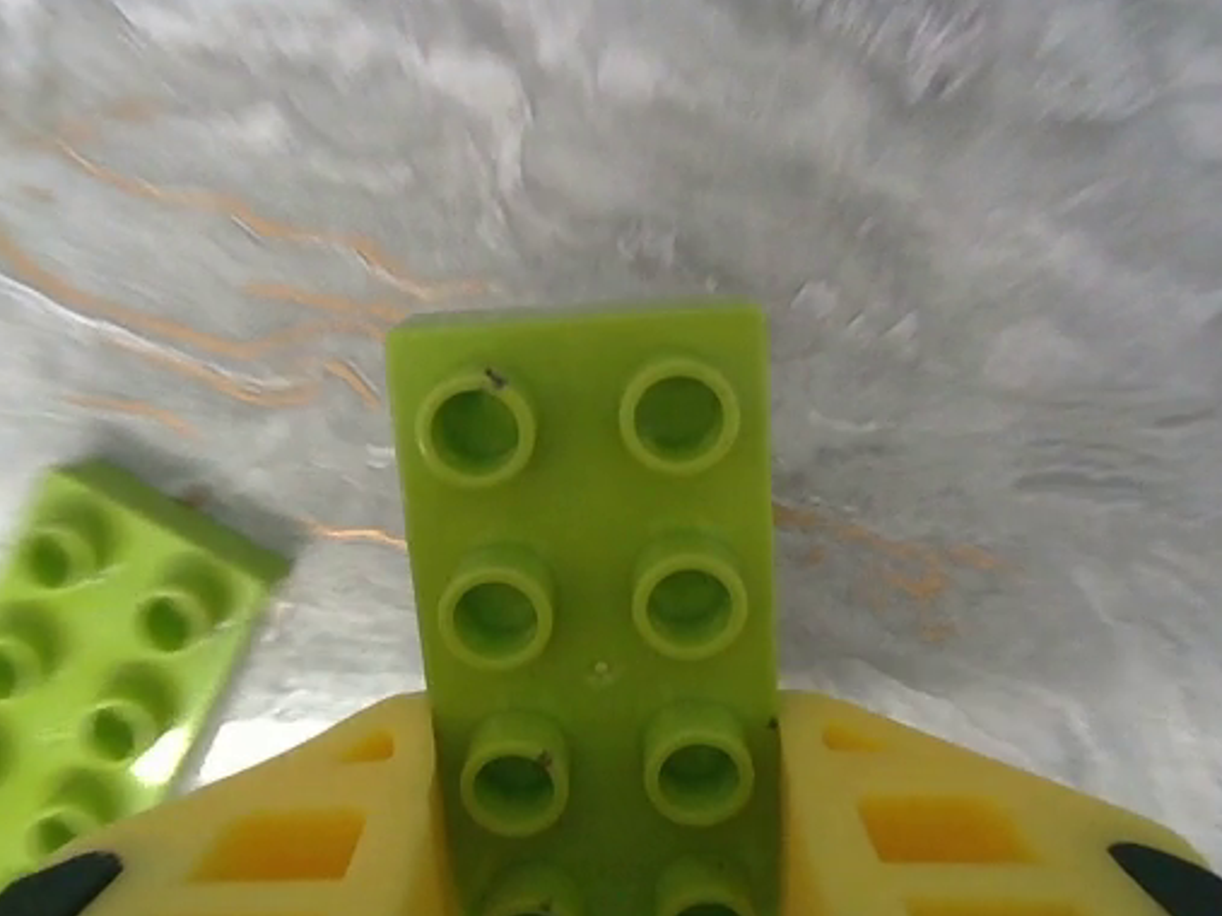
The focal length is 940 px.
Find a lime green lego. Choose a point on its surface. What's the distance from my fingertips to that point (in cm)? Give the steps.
Where the fingertips would meet: pixel (611, 747), depth: about 9.3 cm
Lime green lego: pixel (584, 451), depth: about 7.6 cm
Ahead = object depth - fingertip depth = 7.6 - 9.3 = -1.7 cm
Right of the fingertips: about -0.2 cm
Down from the fingertips: about -3.1 cm
Straight-line distance = sqrt(ahead^2 + right^2 + down^2) = sqrt((-1.7)^2 + (-0.2)^2 + (-3.1)^2) = 3.5 cm
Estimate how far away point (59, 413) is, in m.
0.125
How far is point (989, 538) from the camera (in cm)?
12.2
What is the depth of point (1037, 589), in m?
0.122
